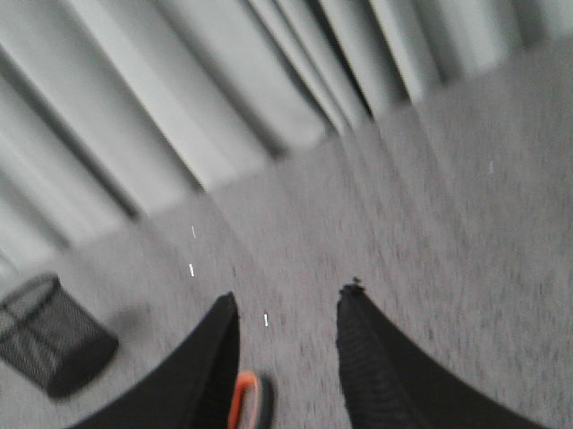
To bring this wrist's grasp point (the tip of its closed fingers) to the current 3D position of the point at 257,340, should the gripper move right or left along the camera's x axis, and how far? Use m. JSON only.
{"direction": "left", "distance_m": 0.028}

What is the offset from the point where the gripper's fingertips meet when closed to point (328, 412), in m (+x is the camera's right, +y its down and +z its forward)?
(0.024, 0.101, 0.166)

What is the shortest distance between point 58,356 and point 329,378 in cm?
26.6

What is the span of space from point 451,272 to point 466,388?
0.272m

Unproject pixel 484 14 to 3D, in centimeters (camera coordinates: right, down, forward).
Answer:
(25.3, -24.8, 57.6)

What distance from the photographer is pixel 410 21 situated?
1.928 feet

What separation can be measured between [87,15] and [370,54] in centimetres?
37.7

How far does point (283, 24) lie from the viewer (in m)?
0.599

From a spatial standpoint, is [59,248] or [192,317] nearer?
[192,317]

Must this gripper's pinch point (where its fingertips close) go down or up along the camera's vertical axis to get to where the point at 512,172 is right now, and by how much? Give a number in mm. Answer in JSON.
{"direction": "up", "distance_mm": 61}

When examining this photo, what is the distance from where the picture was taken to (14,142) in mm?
703

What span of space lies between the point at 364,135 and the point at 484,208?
27.1 cm

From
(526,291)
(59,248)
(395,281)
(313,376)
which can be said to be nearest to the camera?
(526,291)

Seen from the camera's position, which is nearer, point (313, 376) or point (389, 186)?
point (313, 376)

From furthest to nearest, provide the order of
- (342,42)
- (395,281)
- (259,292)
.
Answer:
(342,42) > (259,292) > (395,281)

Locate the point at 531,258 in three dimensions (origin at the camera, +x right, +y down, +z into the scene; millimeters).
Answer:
(164, 37, 301)

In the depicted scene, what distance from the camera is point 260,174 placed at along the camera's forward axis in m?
0.676

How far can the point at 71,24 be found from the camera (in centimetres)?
63.3

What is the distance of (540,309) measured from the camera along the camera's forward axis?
267mm

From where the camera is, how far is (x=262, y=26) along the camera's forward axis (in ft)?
1.977

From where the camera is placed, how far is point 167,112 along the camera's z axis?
0.654m

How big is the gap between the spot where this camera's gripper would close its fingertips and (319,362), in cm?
21.9

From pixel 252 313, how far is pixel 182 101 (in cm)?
36.4

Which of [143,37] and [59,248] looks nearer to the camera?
[143,37]

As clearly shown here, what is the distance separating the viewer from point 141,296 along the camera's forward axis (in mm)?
542

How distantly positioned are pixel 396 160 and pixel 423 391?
1.490 ft

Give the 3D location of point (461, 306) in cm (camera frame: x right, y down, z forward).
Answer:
(11.5, 6.8, 29.6)
